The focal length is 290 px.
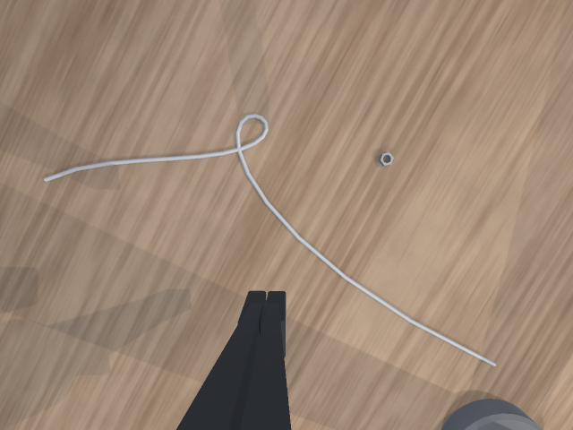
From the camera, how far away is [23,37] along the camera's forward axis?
0.734 feet

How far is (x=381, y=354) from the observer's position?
0.249 meters

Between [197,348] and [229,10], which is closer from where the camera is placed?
[229,10]

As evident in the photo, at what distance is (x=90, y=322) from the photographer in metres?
0.243

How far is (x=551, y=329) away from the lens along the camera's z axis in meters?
0.249

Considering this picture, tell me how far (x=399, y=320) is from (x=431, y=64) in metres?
0.213

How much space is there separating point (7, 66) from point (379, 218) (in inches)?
12.61

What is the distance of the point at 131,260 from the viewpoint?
23.9 centimetres

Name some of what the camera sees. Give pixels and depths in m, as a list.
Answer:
- nut (389, 159): 0.232 m

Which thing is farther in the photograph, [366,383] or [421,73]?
[366,383]

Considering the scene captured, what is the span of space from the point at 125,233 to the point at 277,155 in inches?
5.55

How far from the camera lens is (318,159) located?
23.4 cm

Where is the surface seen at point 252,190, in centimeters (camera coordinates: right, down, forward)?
(-2.8, -2.0, 23.6)

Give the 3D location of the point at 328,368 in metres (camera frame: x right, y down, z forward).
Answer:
(0.036, 0.134, 0.249)

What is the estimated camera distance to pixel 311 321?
246 millimetres

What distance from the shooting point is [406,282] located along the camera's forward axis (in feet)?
0.800

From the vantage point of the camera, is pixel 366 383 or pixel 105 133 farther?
pixel 366 383

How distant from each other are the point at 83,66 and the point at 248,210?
172mm
